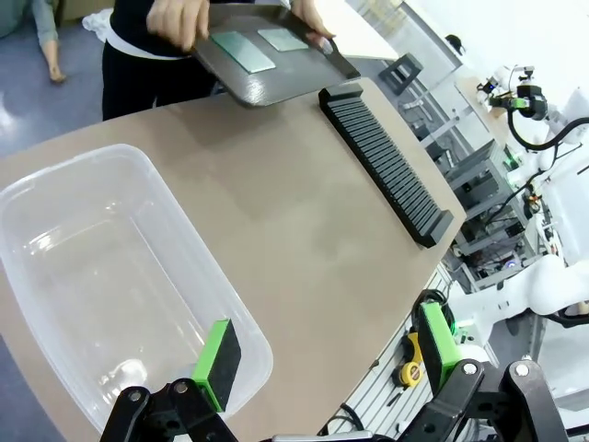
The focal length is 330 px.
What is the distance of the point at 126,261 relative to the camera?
0.409 metres

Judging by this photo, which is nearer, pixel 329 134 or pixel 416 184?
pixel 329 134

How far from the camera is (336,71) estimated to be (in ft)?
2.367

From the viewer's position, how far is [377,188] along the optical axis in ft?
2.646

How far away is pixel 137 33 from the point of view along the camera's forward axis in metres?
0.559

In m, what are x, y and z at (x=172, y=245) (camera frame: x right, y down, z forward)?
(-0.154, 0.024, 0.405)

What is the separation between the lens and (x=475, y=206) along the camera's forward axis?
2.525 metres

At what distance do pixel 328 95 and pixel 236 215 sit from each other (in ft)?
1.449

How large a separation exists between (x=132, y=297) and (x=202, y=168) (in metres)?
0.246

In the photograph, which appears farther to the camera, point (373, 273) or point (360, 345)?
point (373, 273)

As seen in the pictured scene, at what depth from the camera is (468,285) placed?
2719mm

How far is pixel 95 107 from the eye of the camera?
142.6 cm

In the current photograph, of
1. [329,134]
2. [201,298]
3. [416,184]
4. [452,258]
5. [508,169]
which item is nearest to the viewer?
[201,298]

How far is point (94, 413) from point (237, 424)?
0.204 m

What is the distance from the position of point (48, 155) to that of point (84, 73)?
1517mm

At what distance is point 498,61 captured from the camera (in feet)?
9.996

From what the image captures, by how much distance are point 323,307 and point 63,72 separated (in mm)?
1827

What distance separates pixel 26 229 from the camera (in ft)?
1.088

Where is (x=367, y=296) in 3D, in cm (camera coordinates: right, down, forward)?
(14.4, 13.8, 63.3)

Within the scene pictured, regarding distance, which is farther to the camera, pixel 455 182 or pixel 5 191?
pixel 455 182

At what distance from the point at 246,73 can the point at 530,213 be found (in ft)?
8.160

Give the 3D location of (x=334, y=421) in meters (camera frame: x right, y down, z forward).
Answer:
(0.086, 0.413, 0.623)

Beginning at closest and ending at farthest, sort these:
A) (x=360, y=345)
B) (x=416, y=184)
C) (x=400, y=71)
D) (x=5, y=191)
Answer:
(x=5, y=191) < (x=360, y=345) < (x=416, y=184) < (x=400, y=71)
